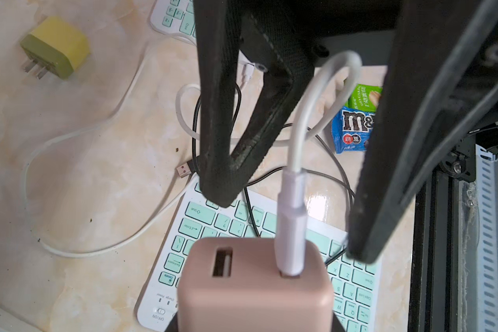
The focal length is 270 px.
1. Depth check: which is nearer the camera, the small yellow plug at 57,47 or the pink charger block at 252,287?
the pink charger block
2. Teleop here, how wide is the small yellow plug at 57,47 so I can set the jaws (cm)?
approximately 6.4 centimeters
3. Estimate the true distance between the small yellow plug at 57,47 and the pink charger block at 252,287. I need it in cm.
approximately 31.1 centimeters
